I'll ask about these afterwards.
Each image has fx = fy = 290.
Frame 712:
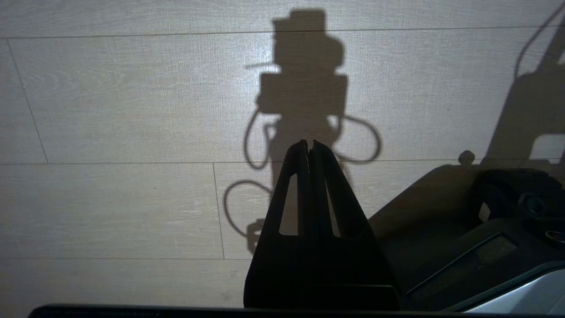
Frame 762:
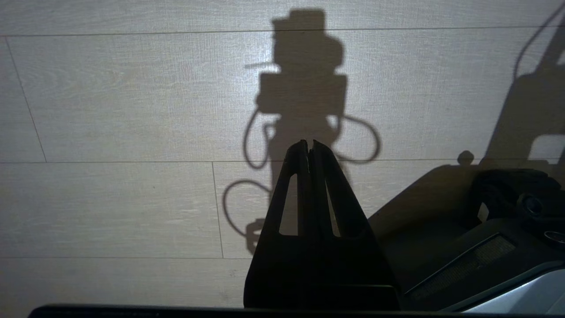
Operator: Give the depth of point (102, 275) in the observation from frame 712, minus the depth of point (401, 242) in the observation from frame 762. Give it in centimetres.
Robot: 9.3 centimetres
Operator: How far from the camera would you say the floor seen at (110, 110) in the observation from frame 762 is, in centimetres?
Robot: 44.9 centimetres
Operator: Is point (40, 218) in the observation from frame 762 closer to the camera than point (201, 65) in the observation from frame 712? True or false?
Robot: false
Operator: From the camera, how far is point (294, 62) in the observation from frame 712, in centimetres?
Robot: 41.9 centimetres
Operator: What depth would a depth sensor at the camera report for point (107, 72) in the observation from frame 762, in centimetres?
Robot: 42.9 centimetres
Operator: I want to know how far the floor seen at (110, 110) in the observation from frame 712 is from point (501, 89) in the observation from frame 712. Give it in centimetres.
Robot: 59.8 centimetres
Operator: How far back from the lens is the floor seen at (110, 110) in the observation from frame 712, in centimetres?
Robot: 44.9 centimetres
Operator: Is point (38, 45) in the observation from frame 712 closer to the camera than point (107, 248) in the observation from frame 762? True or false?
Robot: true
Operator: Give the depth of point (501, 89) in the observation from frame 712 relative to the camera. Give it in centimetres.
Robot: 42.6 centimetres
